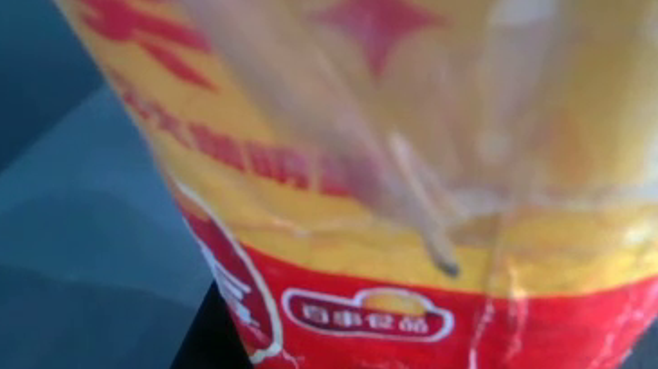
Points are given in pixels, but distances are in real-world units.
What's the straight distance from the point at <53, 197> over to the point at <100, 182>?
0.020 metres
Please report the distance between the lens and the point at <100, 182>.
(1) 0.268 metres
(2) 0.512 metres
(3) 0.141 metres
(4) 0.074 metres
1
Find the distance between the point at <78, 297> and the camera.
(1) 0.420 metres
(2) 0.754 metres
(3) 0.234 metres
3
